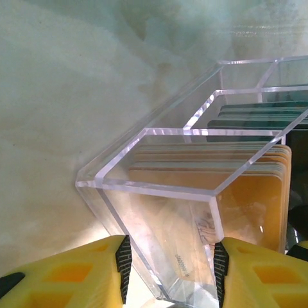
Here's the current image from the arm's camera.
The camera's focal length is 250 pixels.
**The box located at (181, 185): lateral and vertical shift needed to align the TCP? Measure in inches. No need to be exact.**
0 right; 1 up

